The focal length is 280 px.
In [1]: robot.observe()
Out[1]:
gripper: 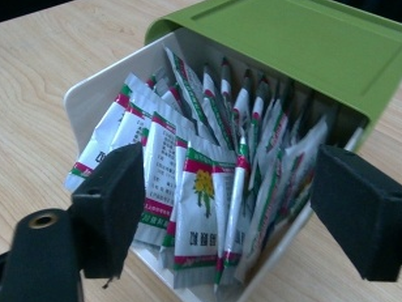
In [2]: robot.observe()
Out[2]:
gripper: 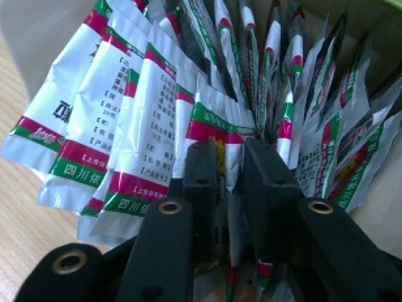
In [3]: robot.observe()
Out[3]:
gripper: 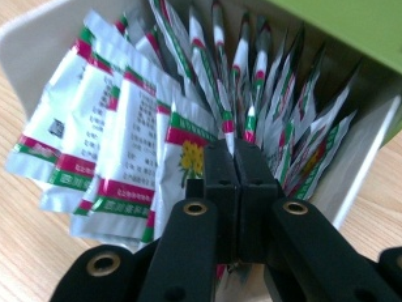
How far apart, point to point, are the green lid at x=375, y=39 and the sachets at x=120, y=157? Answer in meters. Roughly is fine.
Roughly 0.11 metres
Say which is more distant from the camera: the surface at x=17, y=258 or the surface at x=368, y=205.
The surface at x=368, y=205
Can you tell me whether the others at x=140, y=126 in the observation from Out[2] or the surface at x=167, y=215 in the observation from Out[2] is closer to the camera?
The surface at x=167, y=215 in the observation from Out[2]
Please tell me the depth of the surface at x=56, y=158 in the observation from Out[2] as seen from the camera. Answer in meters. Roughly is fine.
Roughly 0.10 metres
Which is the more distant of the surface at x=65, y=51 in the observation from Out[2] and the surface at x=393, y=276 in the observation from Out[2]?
The surface at x=65, y=51 in the observation from Out[2]
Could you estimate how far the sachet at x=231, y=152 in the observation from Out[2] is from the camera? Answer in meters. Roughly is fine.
Roughly 0.10 metres
